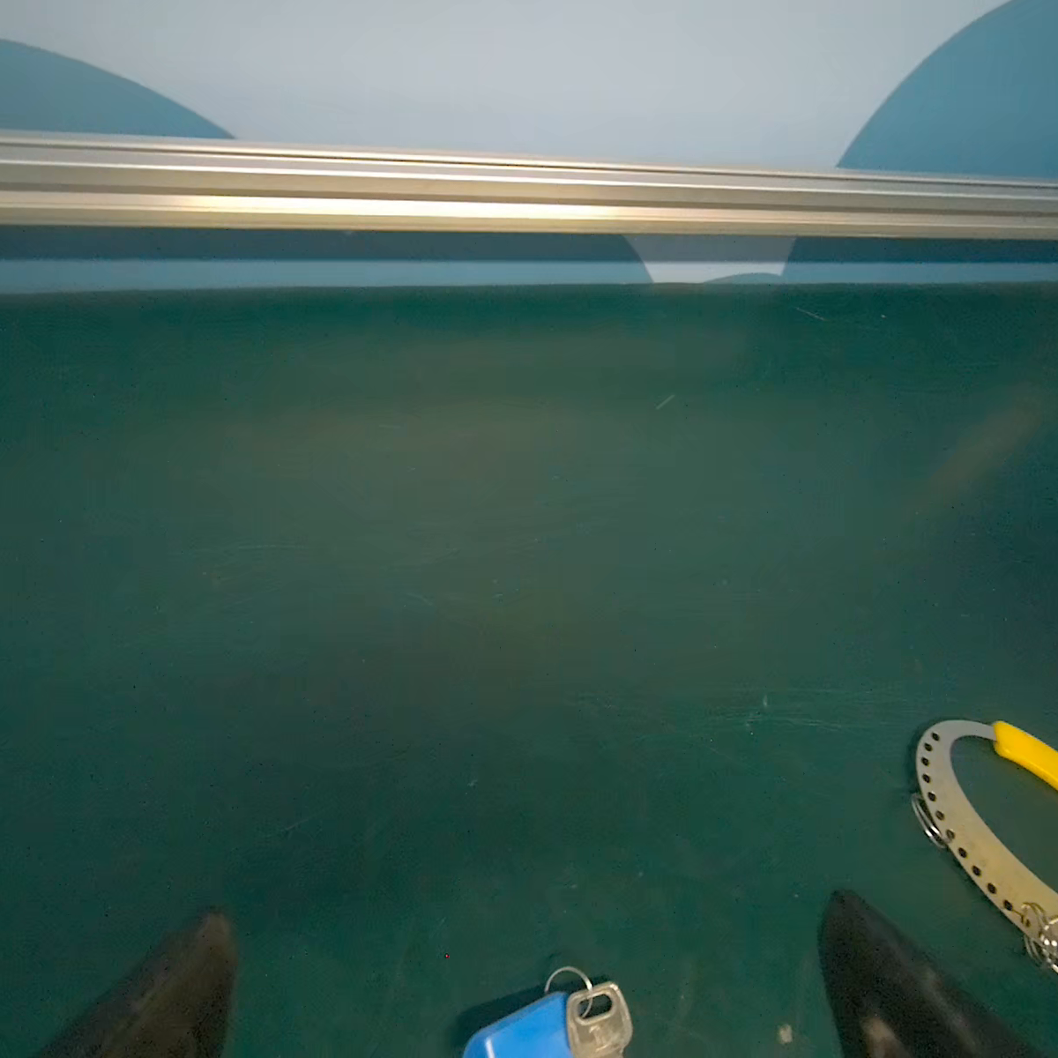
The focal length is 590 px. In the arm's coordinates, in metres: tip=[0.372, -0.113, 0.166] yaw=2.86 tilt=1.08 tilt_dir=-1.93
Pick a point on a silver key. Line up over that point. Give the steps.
Silver key: at (596, 1011)
Spot straight below the gripper: (455, 994)
Offset right in the picture ≈ 0.053 m
Offset up in the picture ≈ -0.006 m
Picture right, in the arm's axes = (cos(yaw), sin(yaw)) = (cos(2.86), sin(2.86)) = (-0.961, 0.278)
Picture up, in the arm's axes = (-sin(yaw), cos(yaw)) = (-0.278, -0.961)
Move = offset right × picture right + offset up × picture up = 0.053 × (-0.961, 0.278) + (-0.006) × (-0.278, -0.961) = (-0.049, 0.021) m
Target = tip + move = (0.372, -0.113) + (-0.049, 0.021) = (0.323, -0.092) m
Distance to move = √((-0.049)² + 0.021²) = 0.053 m
Lined up before the move (within 0.02 m)? 0.053 ≥ 0.02, so no
